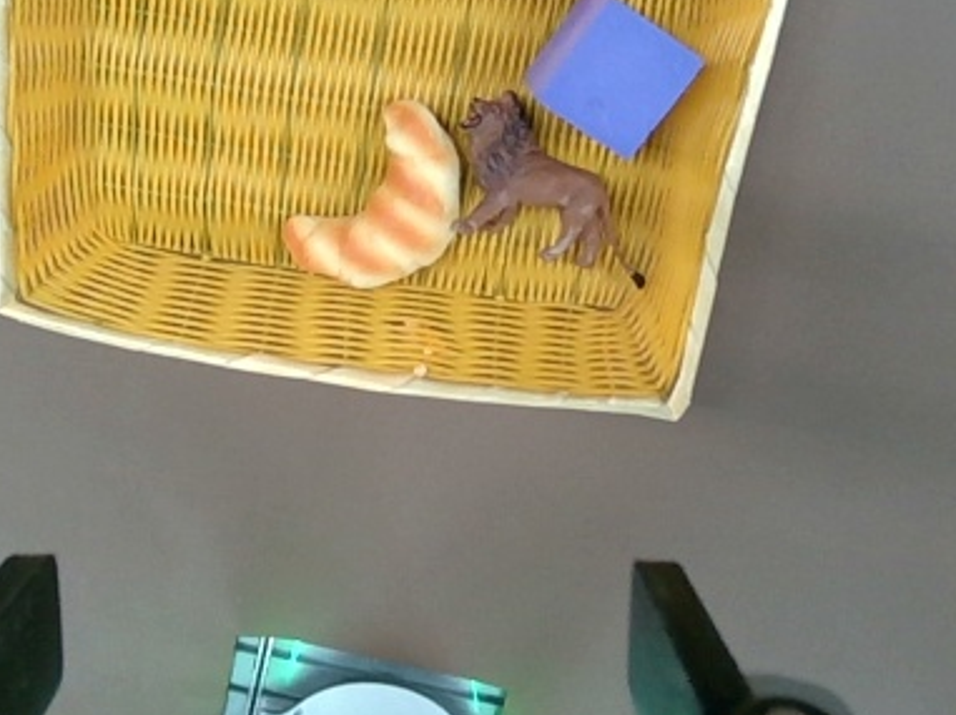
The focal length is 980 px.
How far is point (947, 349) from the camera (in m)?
0.576
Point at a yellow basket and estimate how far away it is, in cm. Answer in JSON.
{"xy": [189, 106], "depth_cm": 55.1}
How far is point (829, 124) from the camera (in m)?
0.538
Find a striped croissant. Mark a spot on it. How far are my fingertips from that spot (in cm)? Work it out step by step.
Where the fingertips would meet: pixel (356, 583), depth: about 16.4 cm
Striped croissant: pixel (400, 232), depth: about 52.8 cm
Forward = object depth - fingertip depth = 52.8 - 16.4 = 36.4 cm
Right of the fingertips: about 0.0 cm
Down from the fingertips: about -5.9 cm
Distance = sqrt(forward^2 + right^2 + down^2) = sqrt(36.4^2 + 0.0^2 + (-5.9)^2) = 36.9 cm
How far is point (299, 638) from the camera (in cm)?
68.0
